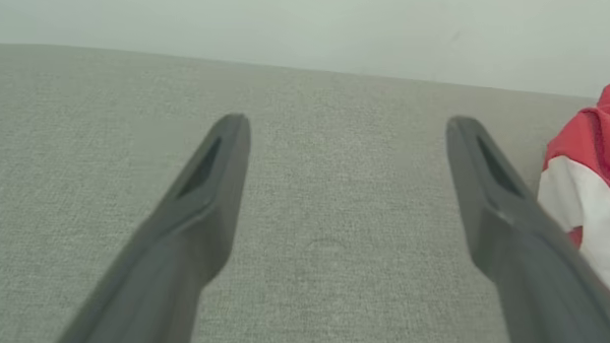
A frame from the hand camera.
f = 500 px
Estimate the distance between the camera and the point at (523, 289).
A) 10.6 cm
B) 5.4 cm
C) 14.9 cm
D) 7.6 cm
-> D)
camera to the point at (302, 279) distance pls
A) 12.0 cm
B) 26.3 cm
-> B)
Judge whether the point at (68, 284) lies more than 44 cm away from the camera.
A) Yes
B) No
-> B)
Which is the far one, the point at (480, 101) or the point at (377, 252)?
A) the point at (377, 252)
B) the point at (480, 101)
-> B)
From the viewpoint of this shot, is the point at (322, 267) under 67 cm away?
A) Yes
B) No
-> A)
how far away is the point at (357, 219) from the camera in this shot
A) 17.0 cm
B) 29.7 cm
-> B)
